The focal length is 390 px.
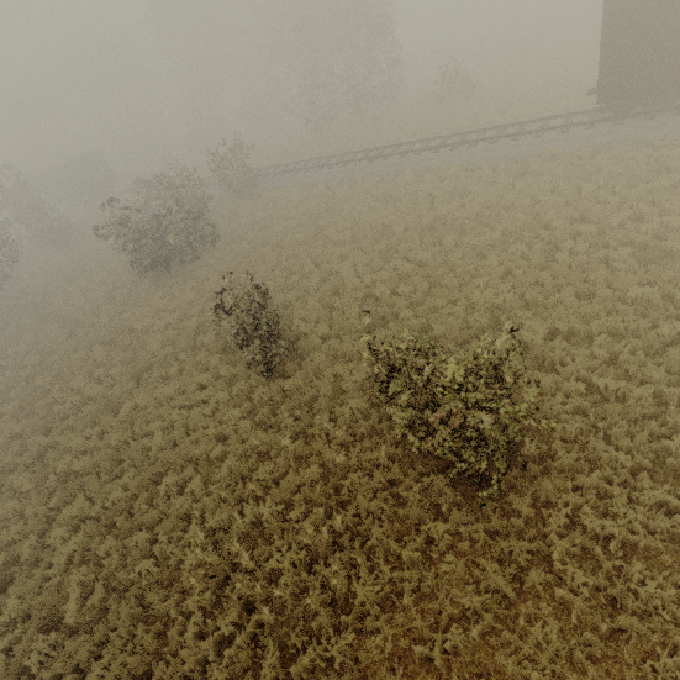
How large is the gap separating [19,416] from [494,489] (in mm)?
18389

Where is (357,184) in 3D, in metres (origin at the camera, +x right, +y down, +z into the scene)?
(1.00, -9.30, 23.18)

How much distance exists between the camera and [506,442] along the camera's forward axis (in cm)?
736

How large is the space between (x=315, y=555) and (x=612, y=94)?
20425 mm

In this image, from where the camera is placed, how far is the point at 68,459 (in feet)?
41.4

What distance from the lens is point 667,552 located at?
6875 mm

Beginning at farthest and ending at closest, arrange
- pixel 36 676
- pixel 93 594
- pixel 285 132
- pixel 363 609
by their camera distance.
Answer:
pixel 285 132
pixel 93 594
pixel 36 676
pixel 363 609

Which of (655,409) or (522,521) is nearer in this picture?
(522,521)

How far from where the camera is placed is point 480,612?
690cm

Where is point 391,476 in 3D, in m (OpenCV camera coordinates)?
(1.15, 3.07, 9.10)

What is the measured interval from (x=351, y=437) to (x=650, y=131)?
58.4 ft

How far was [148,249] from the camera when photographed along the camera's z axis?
21.3 metres

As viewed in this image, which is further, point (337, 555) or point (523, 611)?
point (337, 555)

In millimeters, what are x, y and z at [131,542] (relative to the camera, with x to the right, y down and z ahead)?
(-5062, 4875, 9598)

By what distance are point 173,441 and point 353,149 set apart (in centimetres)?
2491

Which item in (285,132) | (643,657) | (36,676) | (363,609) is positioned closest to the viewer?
(643,657)

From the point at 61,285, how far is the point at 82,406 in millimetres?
15626

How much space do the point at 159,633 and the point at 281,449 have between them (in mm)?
4466

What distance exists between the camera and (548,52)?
1222 inches

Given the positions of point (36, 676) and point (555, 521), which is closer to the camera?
point (555, 521)
